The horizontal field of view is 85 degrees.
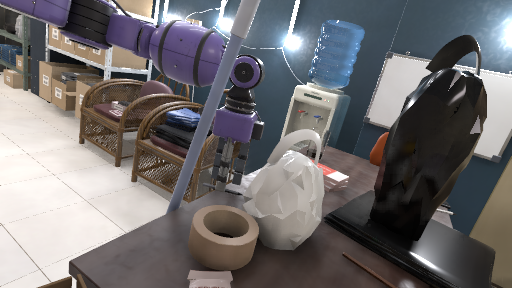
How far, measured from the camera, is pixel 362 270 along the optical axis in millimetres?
511

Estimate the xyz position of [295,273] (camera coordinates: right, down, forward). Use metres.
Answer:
(0.065, 0.213, 0.463)

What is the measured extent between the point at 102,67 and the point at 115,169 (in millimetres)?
1060

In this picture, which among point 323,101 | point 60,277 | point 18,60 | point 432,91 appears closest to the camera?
point 432,91

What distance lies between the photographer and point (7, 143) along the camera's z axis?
216.7 cm

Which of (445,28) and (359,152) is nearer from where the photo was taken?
(445,28)

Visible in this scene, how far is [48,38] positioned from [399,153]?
379.9cm

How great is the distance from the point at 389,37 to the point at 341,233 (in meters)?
1.68

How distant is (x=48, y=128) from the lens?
260.8 cm

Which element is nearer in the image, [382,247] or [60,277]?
[382,247]

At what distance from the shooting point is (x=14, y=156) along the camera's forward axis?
2.01 m

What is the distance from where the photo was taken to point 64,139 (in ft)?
8.09

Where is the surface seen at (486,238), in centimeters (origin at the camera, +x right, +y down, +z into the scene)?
(141.2, 57.9, 172.5)

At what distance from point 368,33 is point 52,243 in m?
2.21

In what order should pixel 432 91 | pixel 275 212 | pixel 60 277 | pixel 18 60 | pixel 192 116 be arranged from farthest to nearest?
pixel 18 60, pixel 192 116, pixel 60 277, pixel 432 91, pixel 275 212

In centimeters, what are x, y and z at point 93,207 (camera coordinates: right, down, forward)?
(-96.8, 37.8, 167.8)

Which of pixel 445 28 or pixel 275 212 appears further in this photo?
pixel 445 28

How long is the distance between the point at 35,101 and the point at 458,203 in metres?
4.04

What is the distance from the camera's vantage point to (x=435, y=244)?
60.9 cm

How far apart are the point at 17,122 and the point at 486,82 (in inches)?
135.03

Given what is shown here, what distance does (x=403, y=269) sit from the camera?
0.54 m

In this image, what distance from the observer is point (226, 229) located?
0.52 meters

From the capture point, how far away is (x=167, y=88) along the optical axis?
253.6 cm
